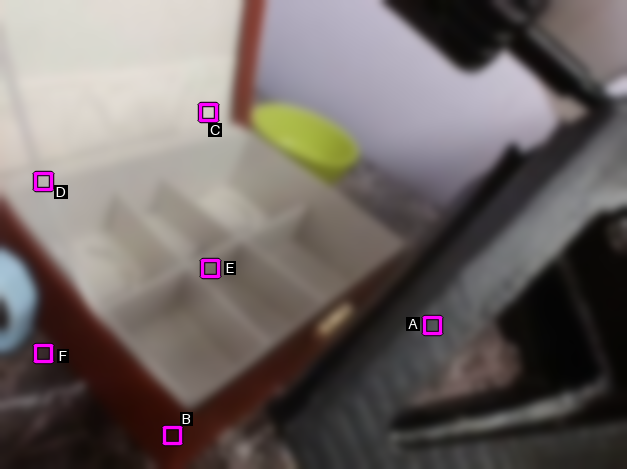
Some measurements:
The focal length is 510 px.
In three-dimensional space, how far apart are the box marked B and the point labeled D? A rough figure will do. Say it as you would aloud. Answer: Thirteen centimetres.
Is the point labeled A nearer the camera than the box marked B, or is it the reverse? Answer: The point labeled A.
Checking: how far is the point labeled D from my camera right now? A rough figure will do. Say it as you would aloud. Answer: Twenty-two centimetres.
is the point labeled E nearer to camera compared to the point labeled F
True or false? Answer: False.
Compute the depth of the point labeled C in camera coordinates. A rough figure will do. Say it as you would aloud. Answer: Forty centimetres.
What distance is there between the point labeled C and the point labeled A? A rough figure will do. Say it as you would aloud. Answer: Thirty-six centimetres.
